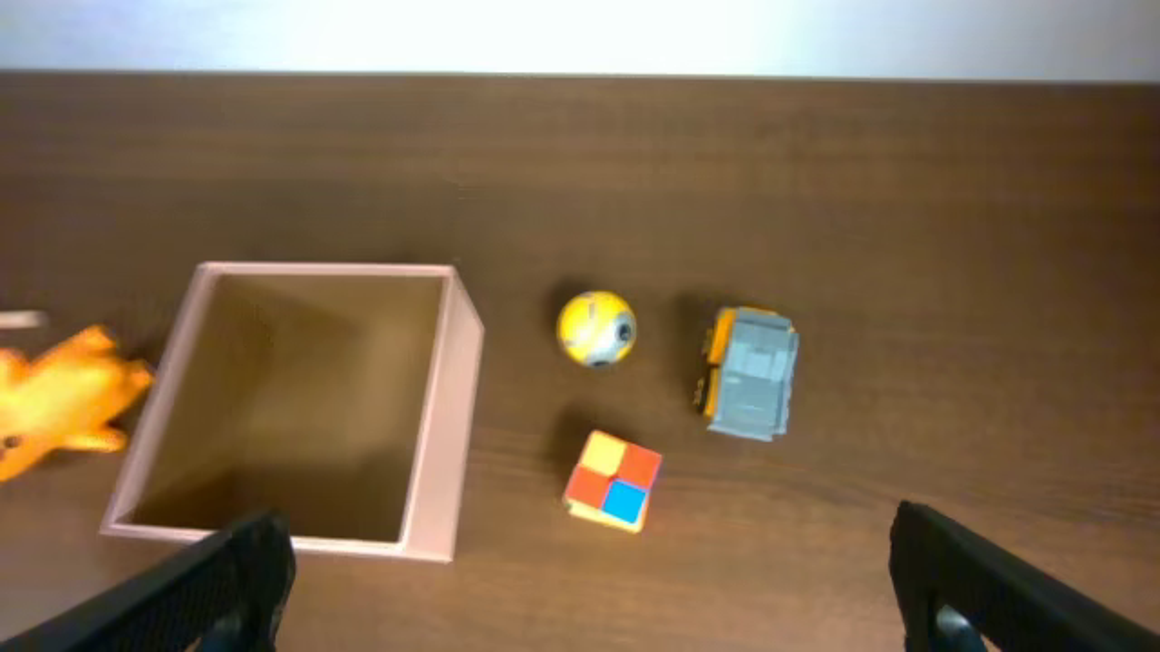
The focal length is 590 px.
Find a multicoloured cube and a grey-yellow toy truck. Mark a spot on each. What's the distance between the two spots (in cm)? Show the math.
Multicoloured cube: pixel (613, 473), depth ≈ 39.0 cm
Grey-yellow toy truck: pixel (751, 343), depth ≈ 39.6 cm
Gap in the image plane ≈ 12.7 cm
Depth gap = 39.6 - 39.0 = 0.6 cm
Total distance = √(gap in the image plane² + depth gap²) = √(12.7² + 0.6²) = 12.7 cm
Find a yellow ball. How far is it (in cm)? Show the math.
Location: (599, 323)
Edge pixels: (557, 329), (635, 329)
Apparent size = 635 - 557 = 78 px
Real size ≈ 5.8 cm
Depth = focal length × real size / apparent size = 590 × 5.8 / 78 = 43.9 cm
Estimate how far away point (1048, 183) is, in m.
0.520
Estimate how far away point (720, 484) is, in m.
0.430
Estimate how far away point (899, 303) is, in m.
0.480
